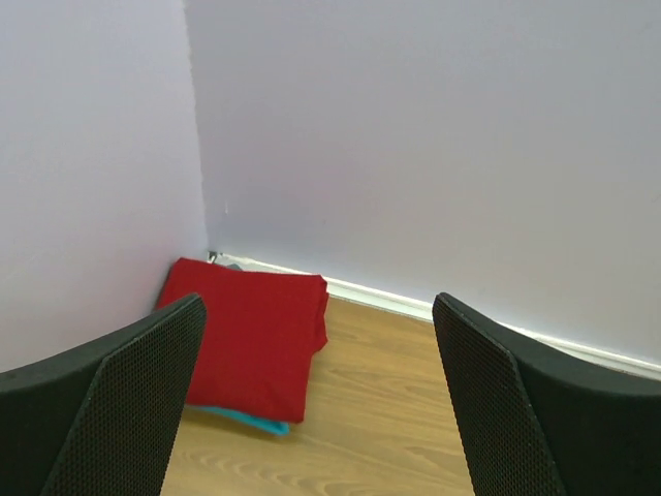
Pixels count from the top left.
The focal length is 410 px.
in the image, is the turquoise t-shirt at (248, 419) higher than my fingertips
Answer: No.
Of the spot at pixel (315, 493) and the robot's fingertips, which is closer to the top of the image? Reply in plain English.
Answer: The robot's fingertips are closer to the top edge than the spot at pixel (315, 493).
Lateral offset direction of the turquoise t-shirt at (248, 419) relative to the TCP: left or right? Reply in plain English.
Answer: Confirmed: left.
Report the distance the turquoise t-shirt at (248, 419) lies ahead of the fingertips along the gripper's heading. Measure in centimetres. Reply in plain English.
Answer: About 8.3 cm.
